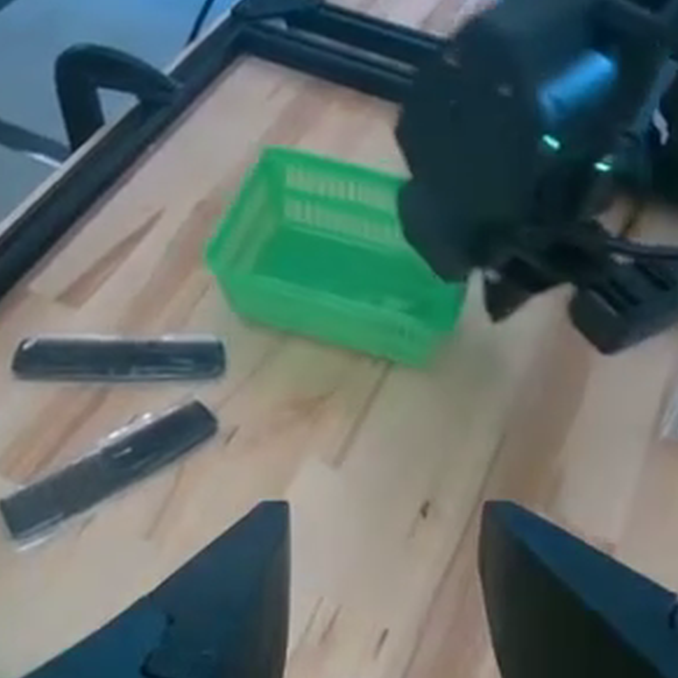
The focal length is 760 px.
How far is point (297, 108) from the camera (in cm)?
60.4
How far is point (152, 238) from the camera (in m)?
0.519
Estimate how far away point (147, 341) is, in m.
0.471
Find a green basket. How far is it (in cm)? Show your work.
Location: (306, 201)
Edges: (222, 220), (462, 287)
Size in the image = sqrt((462 - 222)^2 + (287 - 220)^2) = 249 px
True size: about 16.0 cm
Distance = focal length * true size / size in the image = 760 * 16.0 / 249 = 48.8 cm
